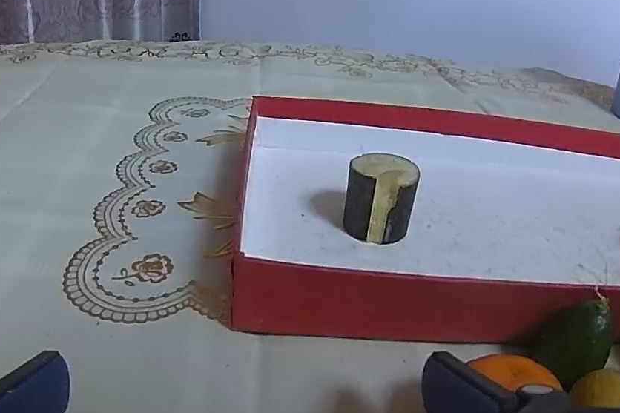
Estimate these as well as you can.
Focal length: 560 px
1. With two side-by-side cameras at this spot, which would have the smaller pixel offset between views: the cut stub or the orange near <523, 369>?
the cut stub
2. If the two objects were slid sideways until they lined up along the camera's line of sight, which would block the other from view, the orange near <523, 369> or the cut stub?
the orange
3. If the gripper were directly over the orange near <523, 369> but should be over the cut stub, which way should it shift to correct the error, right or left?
left
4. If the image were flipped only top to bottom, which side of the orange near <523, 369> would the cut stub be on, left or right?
left
